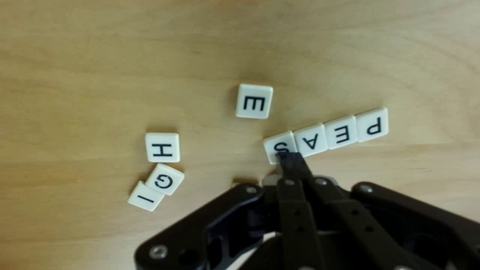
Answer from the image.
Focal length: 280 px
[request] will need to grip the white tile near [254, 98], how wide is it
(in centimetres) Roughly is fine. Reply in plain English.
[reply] The white tile near [254, 98] has a width of 2cm.
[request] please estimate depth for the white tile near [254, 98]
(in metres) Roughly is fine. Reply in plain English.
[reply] In camera coordinates, the white tile near [254, 98] has a depth of 0.15m.
